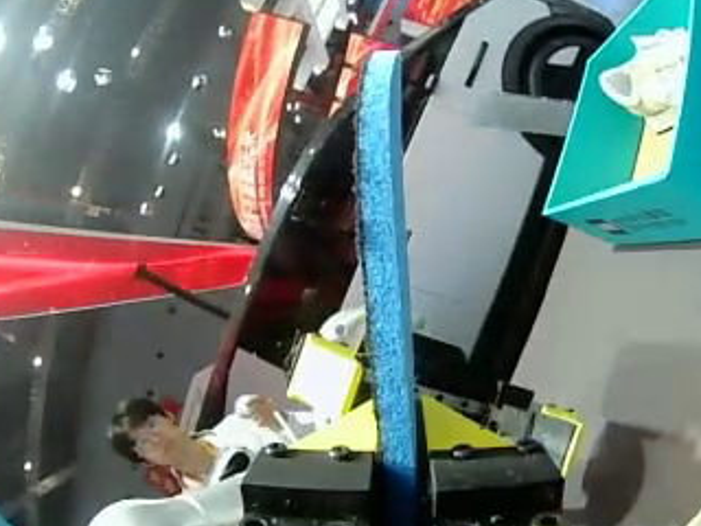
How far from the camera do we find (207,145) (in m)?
7.001

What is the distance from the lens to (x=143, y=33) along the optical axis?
5.193 metres

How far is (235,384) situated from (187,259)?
4.666 metres

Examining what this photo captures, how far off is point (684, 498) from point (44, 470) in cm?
865.6

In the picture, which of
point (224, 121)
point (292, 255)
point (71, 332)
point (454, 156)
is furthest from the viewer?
point (224, 121)

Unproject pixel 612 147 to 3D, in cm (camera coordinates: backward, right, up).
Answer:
(-67.1, 43.5, 19.0)

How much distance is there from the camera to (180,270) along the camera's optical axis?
275.90 inches

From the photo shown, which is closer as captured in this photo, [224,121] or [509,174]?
[509,174]

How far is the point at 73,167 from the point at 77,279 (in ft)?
4.895

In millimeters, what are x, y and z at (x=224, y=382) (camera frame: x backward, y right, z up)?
(-2960, -849, -797)

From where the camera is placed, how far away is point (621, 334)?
56.1 centimetres

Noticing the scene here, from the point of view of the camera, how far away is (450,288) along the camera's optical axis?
2.638 meters

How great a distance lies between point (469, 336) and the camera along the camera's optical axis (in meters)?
2.647

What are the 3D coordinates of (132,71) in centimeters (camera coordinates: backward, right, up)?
(-533.6, -297.2, 246.9)

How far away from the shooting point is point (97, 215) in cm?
578.9

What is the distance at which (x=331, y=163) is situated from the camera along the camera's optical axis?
2.749m

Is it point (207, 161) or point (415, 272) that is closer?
point (415, 272)

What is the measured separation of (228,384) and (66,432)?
5595 millimetres

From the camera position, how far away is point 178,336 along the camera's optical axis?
685.1cm

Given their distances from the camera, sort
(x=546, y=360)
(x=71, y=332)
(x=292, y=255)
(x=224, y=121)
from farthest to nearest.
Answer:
(x=224, y=121) → (x=71, y=332) → (x=292, y=255) → (x=546, y=360)

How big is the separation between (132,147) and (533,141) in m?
5.409

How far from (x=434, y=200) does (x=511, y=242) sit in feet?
1.719

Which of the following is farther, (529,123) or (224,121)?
(224,121)
